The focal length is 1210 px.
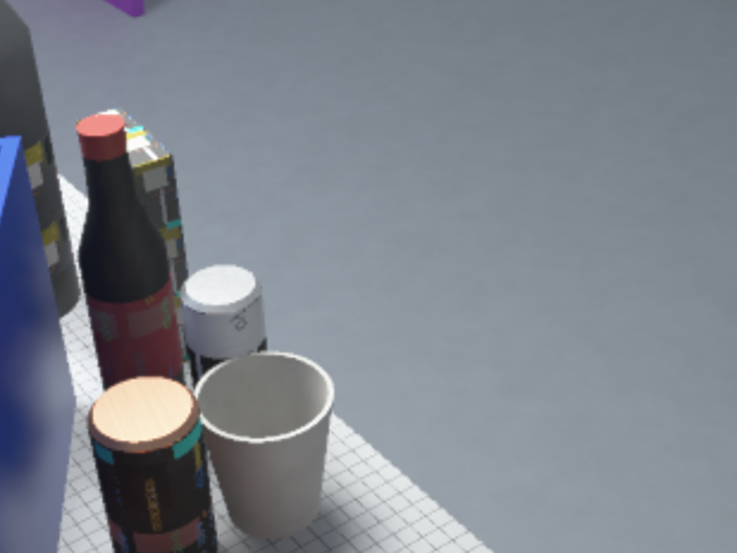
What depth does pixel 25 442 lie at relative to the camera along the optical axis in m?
0.696

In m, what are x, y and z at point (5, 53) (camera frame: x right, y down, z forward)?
(-0.257, -0.159, 0.851)

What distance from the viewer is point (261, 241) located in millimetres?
2258

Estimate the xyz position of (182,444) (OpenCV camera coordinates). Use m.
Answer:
(-0.106, 0.095, 0.681)

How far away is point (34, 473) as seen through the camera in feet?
2.346

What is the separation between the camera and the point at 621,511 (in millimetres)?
1666

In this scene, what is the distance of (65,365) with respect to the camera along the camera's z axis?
2.817 feet

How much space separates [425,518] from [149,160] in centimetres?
30.4

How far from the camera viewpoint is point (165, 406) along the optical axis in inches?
27.36

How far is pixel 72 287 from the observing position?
3.232 feet

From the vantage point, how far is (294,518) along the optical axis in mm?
764
